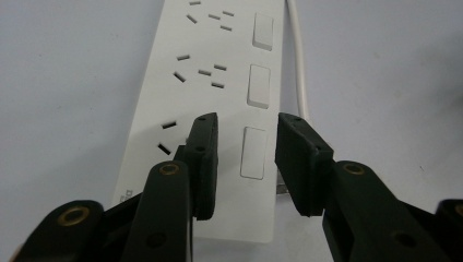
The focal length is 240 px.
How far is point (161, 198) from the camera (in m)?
0.062
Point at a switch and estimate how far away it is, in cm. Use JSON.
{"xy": [252, 157], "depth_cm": 13.6}
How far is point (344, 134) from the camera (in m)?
0.187
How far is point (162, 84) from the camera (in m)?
0.136
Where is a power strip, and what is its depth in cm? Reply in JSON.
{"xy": [214, 68], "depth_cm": 14.8}
